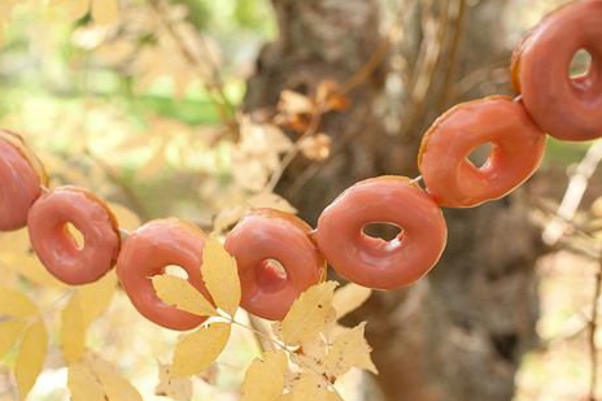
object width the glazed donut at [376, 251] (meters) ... 0.083
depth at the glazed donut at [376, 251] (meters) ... 0.389
